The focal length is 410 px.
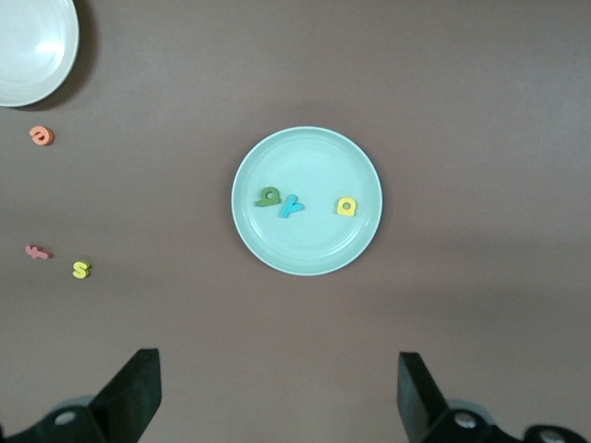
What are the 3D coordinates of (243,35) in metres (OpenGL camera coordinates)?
(-0.067, 0.242, -0.522)

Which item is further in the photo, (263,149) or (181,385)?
(181,385)

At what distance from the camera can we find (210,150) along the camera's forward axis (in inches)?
21.83

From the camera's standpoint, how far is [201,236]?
58.0 centimetres

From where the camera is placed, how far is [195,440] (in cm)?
64.9

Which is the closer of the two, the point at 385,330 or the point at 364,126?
the point at 364,126

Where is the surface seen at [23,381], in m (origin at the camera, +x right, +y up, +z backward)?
(-0.424, -0.250, -0.647)

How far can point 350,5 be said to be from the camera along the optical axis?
1.660ft

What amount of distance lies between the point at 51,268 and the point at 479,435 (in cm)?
64.7

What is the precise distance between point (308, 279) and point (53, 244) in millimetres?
372

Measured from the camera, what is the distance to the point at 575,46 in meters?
0.497

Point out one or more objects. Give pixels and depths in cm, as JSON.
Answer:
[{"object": "green plate", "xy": [318, 255], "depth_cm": 56.5}]

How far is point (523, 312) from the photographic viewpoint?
570 mm

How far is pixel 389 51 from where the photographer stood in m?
0.514

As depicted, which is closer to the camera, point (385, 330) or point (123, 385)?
point (123, 385)

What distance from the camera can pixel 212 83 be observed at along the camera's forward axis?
0.536 m

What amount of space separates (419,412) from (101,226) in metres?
0.565

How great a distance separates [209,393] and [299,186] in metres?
0.349
